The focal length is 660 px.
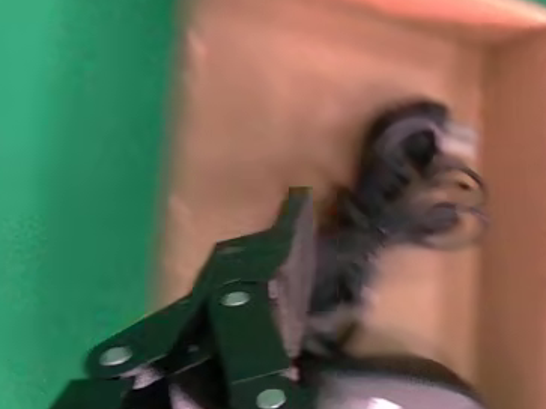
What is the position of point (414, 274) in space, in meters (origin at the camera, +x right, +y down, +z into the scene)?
(0.069, 0.034, 0.315)

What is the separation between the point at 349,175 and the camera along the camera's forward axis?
306mm

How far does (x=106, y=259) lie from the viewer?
268 millimetres

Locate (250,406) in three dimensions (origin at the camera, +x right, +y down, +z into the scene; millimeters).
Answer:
(-3, 28, 92)

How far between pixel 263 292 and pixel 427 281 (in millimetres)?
217

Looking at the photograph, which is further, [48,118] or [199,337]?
[48,118]

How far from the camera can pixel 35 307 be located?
25.8 centimetres

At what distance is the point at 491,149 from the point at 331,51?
0.098 metres

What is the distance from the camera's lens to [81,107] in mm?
270

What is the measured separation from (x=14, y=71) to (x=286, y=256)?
6.92 inches

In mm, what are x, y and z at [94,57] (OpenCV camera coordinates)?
(-68, -57, 272)

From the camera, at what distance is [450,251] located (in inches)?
12.73

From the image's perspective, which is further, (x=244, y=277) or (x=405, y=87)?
(x=405, y=87)

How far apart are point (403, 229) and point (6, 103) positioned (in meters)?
0.167

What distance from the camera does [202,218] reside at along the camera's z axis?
0.281m

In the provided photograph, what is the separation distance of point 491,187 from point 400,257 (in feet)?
0.205

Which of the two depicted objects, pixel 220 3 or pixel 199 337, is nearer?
pixel 199 337

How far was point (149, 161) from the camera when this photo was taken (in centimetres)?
27.7

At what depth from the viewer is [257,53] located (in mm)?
294

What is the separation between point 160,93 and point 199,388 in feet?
0.615

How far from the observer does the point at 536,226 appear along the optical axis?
0.297m
